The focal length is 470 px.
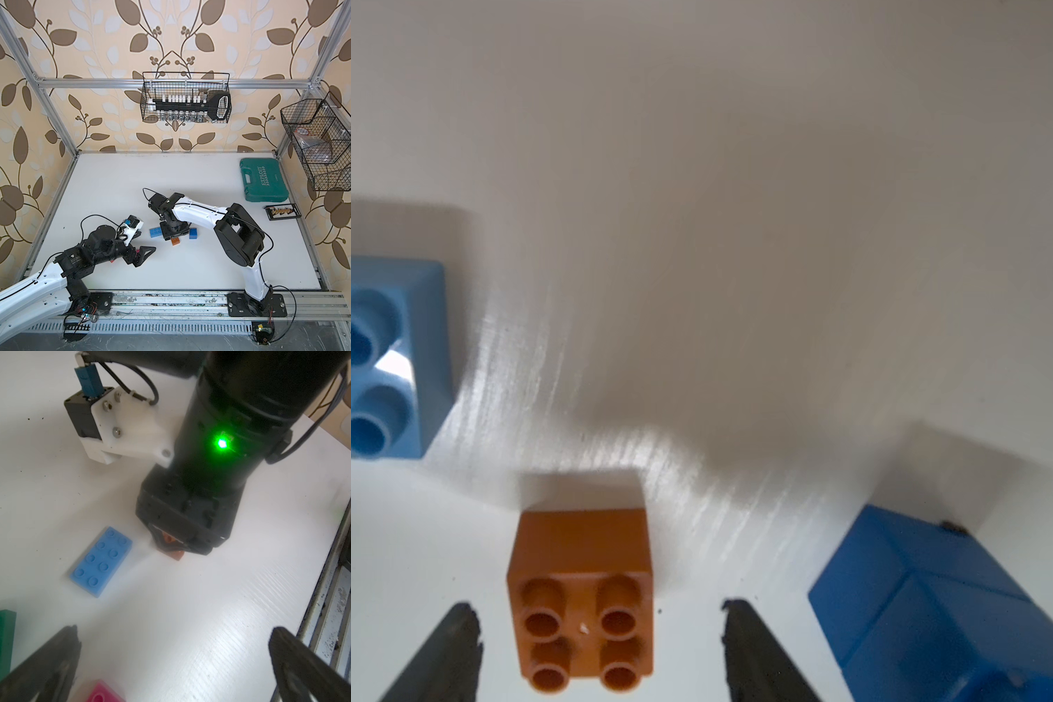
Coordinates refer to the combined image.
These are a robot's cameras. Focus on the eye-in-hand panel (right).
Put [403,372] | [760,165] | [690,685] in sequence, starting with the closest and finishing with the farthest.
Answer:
[403,372], [760,165], [690,685]

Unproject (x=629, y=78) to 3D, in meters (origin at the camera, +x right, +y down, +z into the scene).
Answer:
(-0.013, -0.045, 0.084)

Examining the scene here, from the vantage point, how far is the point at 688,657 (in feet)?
0.451

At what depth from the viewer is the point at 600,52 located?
0.265 ft

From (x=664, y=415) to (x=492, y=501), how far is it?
1.85 inches

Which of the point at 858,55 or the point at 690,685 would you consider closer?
the point at 858,55

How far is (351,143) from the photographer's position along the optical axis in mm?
74

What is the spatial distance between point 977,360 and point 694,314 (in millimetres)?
65

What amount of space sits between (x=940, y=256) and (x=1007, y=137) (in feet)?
0.071

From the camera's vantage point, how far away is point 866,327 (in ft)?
0.371

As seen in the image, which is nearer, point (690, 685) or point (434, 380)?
point (434, 380)

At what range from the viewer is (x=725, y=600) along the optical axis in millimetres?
132

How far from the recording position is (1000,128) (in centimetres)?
10.4

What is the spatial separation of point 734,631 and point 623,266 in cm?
7.0

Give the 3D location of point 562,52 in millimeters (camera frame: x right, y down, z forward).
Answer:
(-24, -48, 79)

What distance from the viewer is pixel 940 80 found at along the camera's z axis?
0.098 m

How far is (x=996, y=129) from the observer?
104 mm
